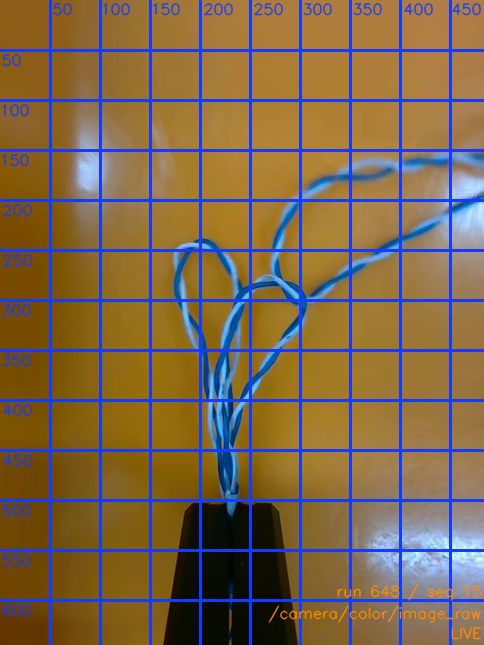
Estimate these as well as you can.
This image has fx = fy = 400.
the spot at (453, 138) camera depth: 0.090m
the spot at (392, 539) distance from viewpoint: 0.114m
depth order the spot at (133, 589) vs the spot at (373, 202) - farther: The spot at (133, 589)
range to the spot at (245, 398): 0.104m
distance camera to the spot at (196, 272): 0.098m
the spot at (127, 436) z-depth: 0.108m
